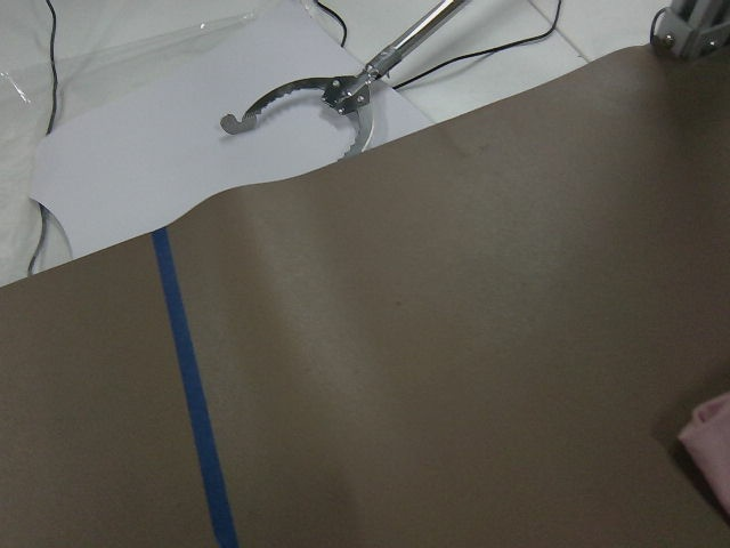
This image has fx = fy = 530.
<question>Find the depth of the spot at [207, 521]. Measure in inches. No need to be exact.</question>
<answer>10 inches</answer>
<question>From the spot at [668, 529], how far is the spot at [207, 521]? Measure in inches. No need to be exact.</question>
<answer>8 inches</answer>
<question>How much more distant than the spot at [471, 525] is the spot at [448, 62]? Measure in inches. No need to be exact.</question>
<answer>12 inches</answer>
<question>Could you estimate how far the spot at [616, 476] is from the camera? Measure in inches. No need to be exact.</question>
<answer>10 inches</answer>
